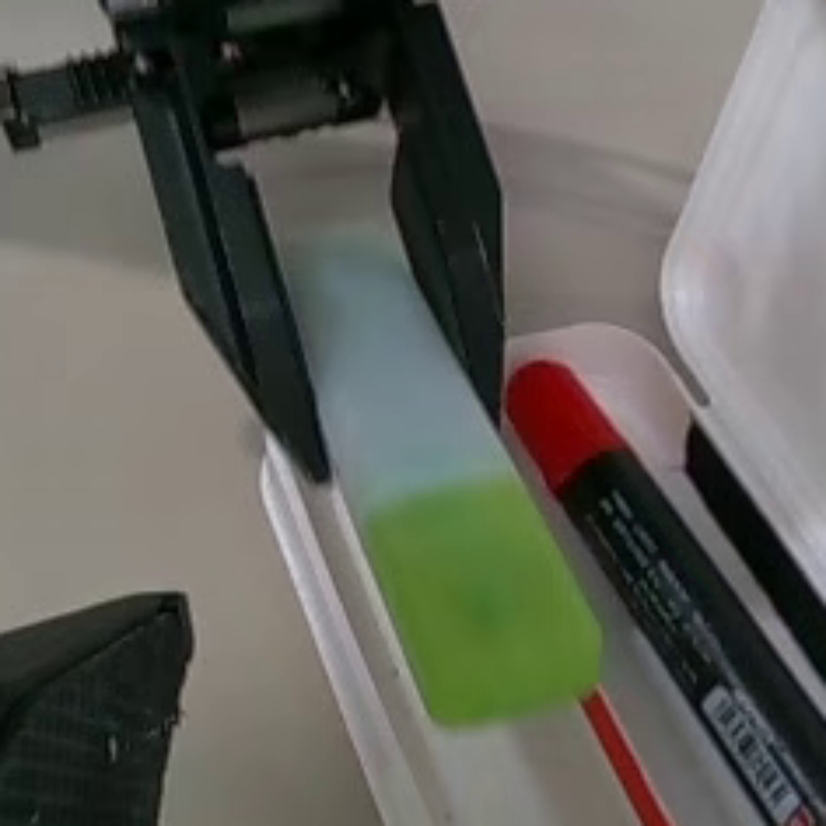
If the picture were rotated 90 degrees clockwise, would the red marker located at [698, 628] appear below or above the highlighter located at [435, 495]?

Below.

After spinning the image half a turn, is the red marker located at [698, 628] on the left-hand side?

Yes.

